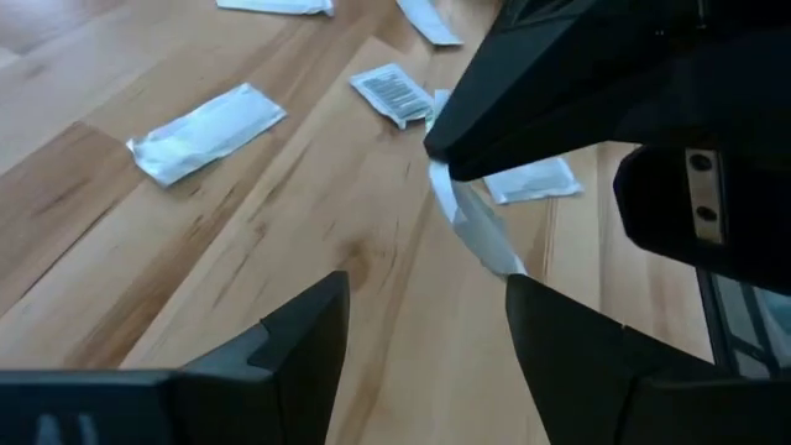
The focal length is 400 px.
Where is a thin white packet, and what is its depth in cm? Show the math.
Pixel: (207, 134)
Endpoints: (140, 167), (272, 101)
Size in pixels = √((272 − 140)² + (167 − 101)²) = 148 px
Actual size ≈ 8.5 cm
Distance from the camera = focal length × actual size / size in pixels = 400 × 8.5 / 148 = 23.0 cm
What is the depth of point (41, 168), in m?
0.18
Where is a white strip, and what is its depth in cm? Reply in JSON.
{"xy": [429, 30], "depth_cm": 36.3}
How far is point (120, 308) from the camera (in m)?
0.16
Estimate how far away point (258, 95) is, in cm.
24.7
